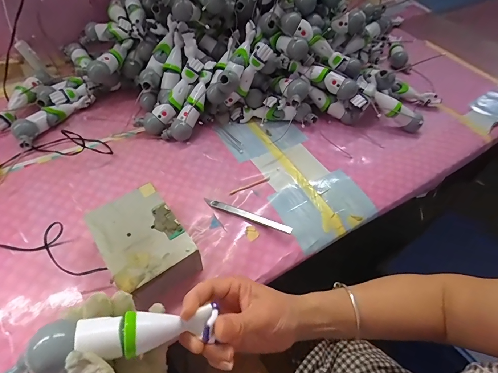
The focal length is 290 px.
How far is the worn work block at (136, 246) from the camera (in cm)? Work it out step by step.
Edge pixels: (92, 209), (158, 301)
Actual size ≈ 14.1 cm
Apparent size = √((158 - 92)² + (301 - 209)²) = 113 px
Depth = focal length · actual size / apparent size = 290 · 14.1 / 113 = 36.2 cm
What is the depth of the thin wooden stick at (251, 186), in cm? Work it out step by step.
Edge pixels: (229, 194), (269, 178)
Actual size ≈ 6.9 cm
Apparent size = √((269 - 229)² + (194 - 178)²) = 43 px
Depth = focal length · actual size / apparent size = 290 · 6.9 / 43 = 46.5 cm
